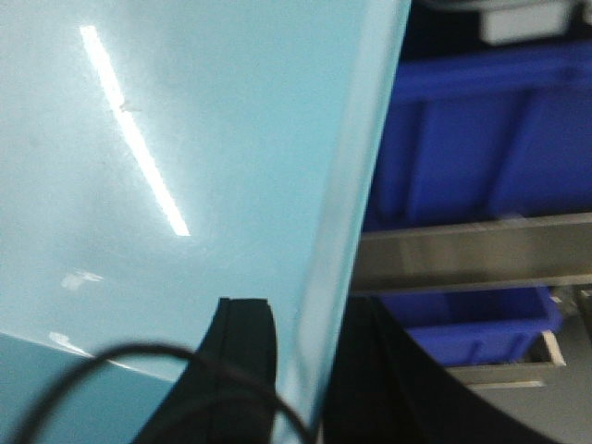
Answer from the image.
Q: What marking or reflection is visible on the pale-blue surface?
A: A bright white diagonal streak, which appears to be a reflection of light, is visible on the glossy surface.
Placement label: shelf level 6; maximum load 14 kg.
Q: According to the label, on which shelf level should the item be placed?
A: Shelf level 6.
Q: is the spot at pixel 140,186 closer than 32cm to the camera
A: yes
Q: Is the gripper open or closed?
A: The dark fingers at the bottom of the view appear to be at least partly open, with the edge of the pale-blue object between them.
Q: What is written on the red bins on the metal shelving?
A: The bins are blue, not red.
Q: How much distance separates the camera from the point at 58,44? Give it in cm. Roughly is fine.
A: 19cm
